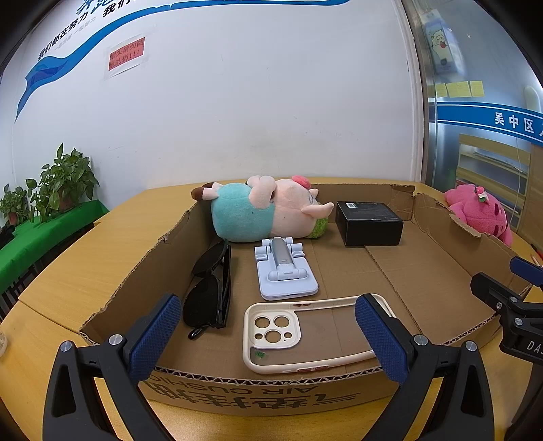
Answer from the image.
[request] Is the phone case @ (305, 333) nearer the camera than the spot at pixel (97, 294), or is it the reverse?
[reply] The phone case @ (305, 333)
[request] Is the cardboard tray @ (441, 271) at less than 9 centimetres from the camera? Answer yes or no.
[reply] No
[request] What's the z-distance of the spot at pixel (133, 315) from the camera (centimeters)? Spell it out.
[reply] Thirteen centimetres
